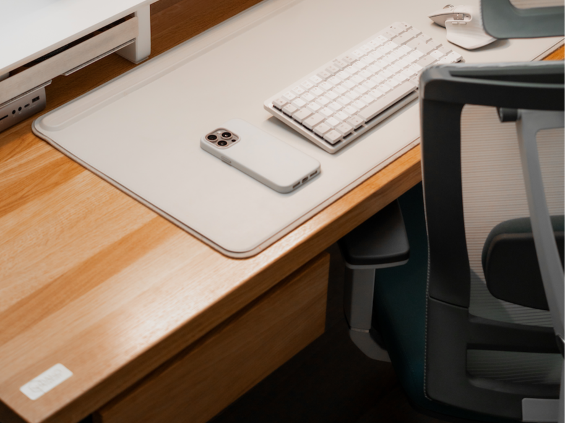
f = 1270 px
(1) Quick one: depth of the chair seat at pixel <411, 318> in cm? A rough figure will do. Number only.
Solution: 168
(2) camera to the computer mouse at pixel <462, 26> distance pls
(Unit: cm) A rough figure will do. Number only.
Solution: 184
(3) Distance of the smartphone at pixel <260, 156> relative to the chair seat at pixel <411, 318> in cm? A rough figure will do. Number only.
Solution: 30
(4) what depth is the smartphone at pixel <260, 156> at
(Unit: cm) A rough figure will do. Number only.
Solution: 162
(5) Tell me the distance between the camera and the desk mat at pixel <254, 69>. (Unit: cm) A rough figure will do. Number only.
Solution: 178
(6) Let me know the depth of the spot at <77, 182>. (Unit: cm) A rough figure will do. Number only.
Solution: 161
